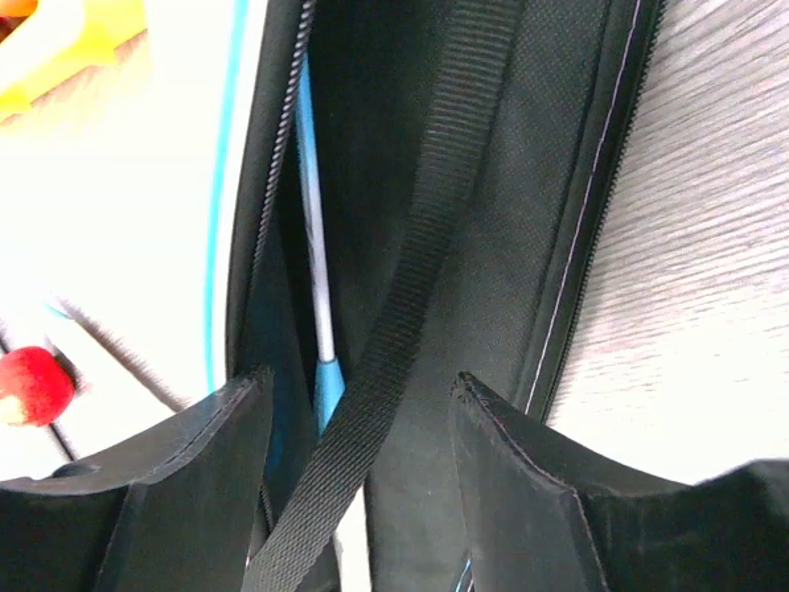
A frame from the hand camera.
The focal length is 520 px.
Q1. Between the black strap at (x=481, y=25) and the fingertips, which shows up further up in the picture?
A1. the black strap at (x=481, y=25)

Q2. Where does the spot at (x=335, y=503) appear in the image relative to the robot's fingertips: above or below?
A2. below

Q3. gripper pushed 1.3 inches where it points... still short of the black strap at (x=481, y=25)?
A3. yes

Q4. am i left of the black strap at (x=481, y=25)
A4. yes

